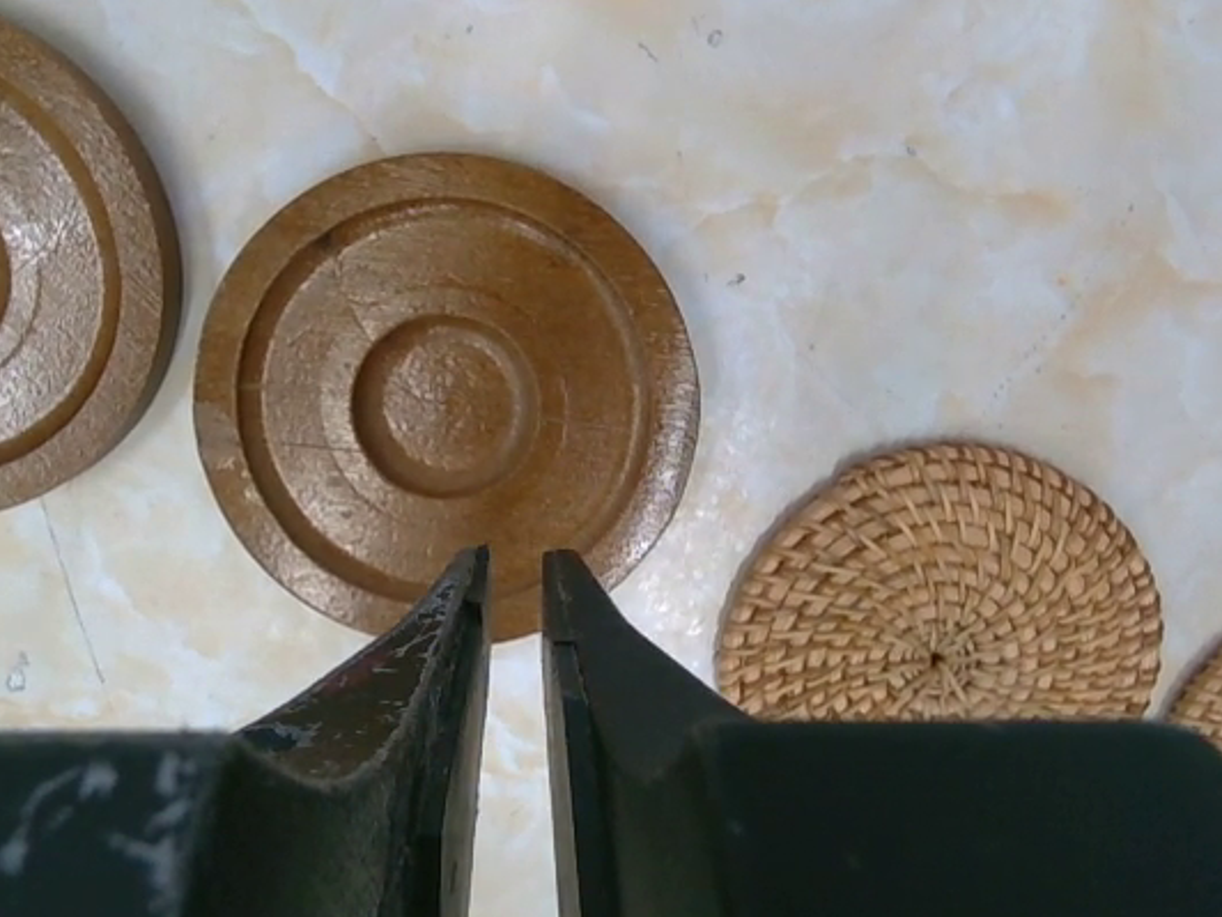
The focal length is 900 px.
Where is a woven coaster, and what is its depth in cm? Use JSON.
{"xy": [954, 580], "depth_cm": 21.1}
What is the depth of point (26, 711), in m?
0.219
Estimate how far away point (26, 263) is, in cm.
18.7
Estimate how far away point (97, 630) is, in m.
0.215
